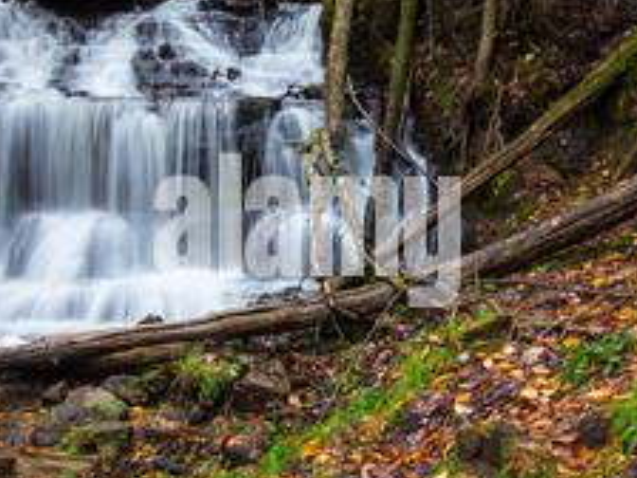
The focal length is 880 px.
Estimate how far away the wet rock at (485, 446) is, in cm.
501.4
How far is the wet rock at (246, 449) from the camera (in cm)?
670.1
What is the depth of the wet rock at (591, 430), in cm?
478.5
